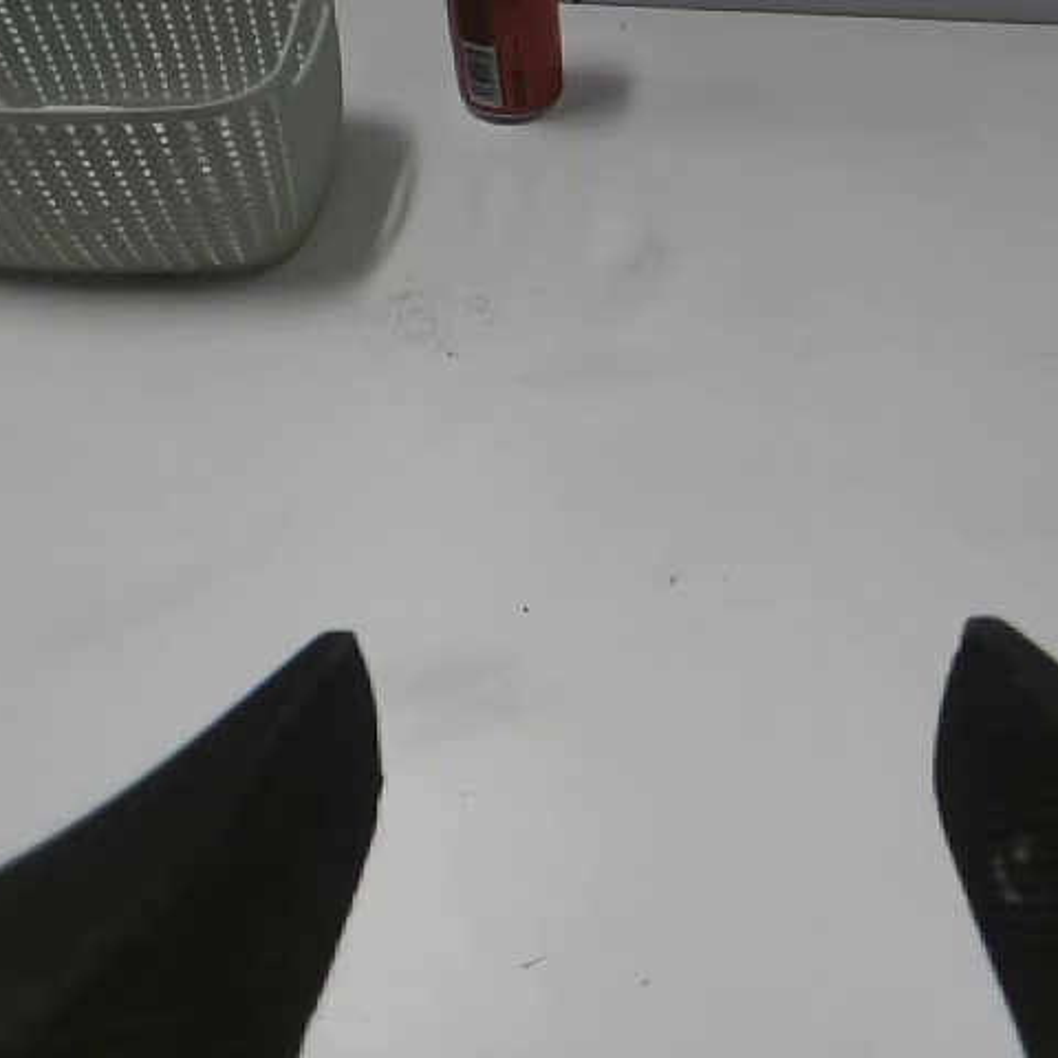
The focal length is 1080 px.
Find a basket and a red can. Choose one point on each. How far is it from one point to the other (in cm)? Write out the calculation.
Basket: at (164, 153), depth ≈ 41.1 cm
Red can: at (508, 56), depth ≈ 53.1 cm
Offset in the image plane ≈ 14.0 cm
Depth offset = 53.1 − 41.1 = 12.0 cm
Total distance = √(offset in the image plane² + depth offset²) = √(14.0² + 12.0²) = 18.4 cm
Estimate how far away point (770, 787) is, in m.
0.333
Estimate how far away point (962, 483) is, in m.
0.414
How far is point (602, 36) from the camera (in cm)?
62.9
